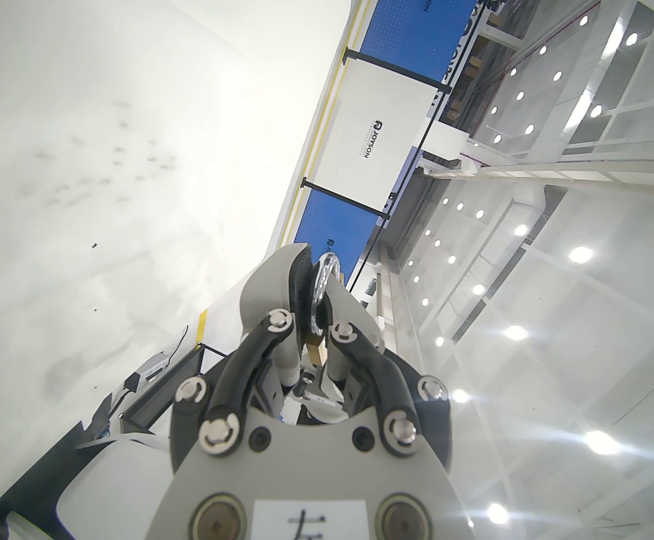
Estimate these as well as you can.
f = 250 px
Question: Of the spot at (481, 482) and the spot at (470, 411), is the latter farther from the camera? Answer yes or no.
Answer: Yes

Question: Of the spot at (257, 182) and the spot at (423, 260), is the latter farther from the camera? Answer yes or no.
Answer: Yes

Question: Of the spot at (52, 343) and the spot at (437, 17), is the latter farther from the camera? Answer yes or no.
Answer: Yes

Question: In this picture, how far from the camera is the spot at (212, 38)?
Answer: Around 0.20 meters

Question: What distance is there between the spot at (257, 182) and the spot at (470, 411)?
Answer: Around 5.70 meters

Question: How far is it from the spot at (481, 482) over to the spot at (52, 343)?
Answer: Around 5.78 meters

